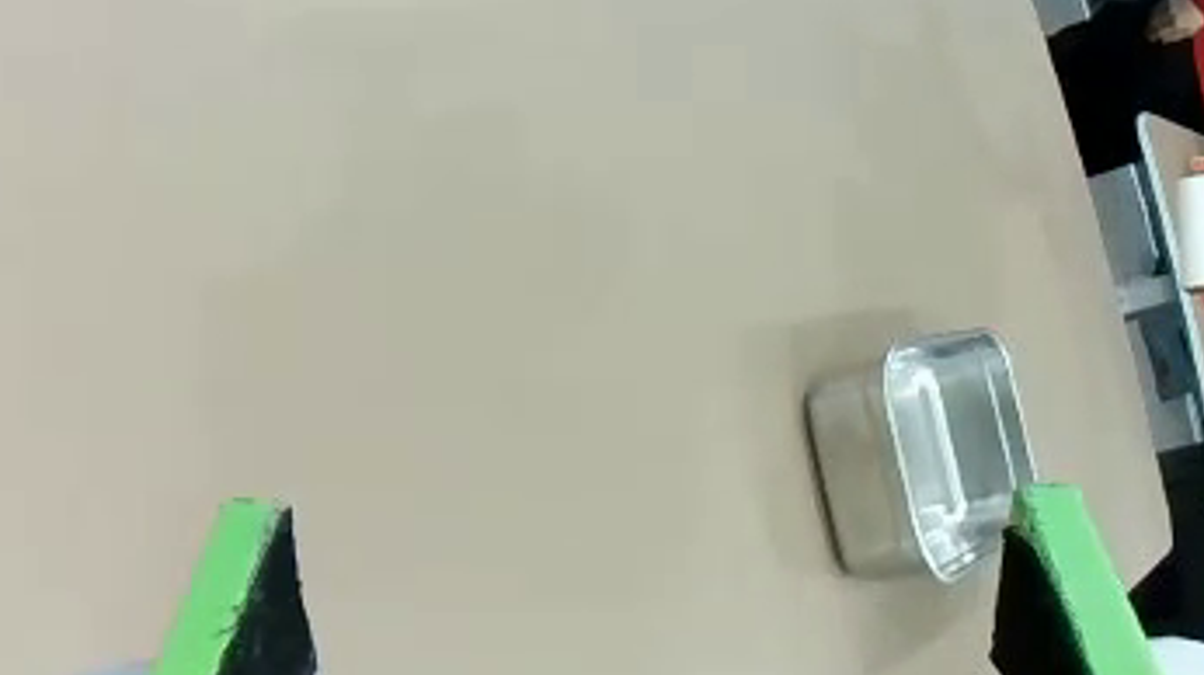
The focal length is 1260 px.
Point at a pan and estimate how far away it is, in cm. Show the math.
Position in the image: (923, 450)
Opposite edges: (896, 345), (947, 579)
Span in the image = √((947 − 896)² + (579 − 345)²) = 239 px
Actual span ≈ 12.4 cm
Depth = focal length × actual span / span in the image = 1260 × 12.4 / 239 = 65.4 cm
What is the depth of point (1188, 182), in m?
1.073
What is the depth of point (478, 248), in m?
0.495
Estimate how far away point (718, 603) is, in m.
0.549
